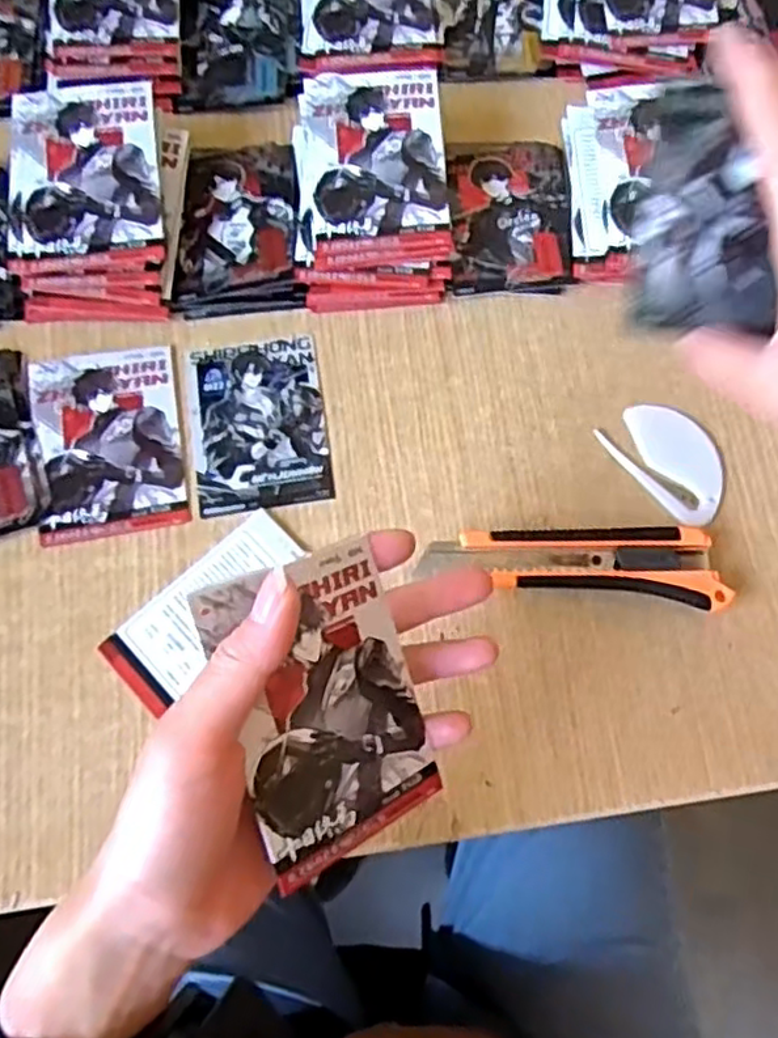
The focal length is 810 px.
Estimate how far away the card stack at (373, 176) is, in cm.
45.6
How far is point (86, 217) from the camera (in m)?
0.435
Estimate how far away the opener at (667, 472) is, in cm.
43.2
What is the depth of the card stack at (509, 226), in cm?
47.6
